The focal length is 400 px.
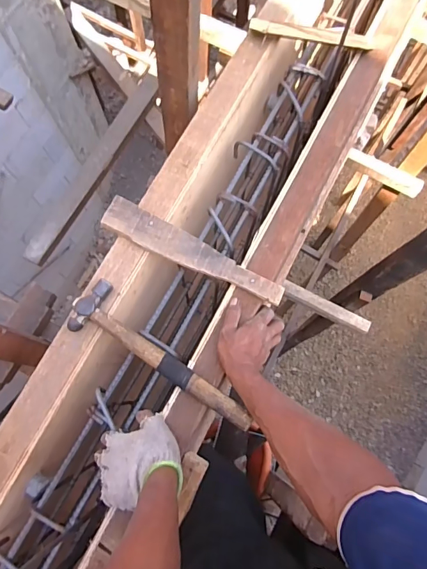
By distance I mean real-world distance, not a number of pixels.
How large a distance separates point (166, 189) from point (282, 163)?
0.267 metres

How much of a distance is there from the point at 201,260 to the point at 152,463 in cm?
31.4

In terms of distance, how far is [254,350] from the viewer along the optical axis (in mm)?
617

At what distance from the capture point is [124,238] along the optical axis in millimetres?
700

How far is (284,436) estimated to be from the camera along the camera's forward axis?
48.1 cm

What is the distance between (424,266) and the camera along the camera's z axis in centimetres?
92.3

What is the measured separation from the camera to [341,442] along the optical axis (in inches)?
16.85

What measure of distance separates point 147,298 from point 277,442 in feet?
1.345

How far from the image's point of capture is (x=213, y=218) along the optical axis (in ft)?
2.446

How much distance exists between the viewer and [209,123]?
0.766 meters

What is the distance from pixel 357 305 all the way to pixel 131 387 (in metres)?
0.752

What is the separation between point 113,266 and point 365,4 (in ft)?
2.641

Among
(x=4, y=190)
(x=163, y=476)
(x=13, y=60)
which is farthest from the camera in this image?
(x=4, y=190)

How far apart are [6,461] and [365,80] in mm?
912

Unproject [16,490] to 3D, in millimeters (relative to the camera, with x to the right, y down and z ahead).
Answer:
(-309, 322, 628)

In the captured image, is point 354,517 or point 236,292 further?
point 236,292

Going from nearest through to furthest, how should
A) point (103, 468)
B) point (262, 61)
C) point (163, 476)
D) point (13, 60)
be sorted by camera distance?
point (163, 476)
point (103, 468)
point (262, 61)
point (13, 60)

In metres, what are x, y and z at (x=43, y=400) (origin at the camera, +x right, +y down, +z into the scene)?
(-0.271, 0.185, 0.637)

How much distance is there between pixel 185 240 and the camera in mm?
679

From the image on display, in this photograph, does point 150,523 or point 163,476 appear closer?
point 150,523

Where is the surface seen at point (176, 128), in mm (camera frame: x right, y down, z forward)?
(-82, -341, 877)

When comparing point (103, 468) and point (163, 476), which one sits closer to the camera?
point (163, 476)

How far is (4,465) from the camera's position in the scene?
2.003ft
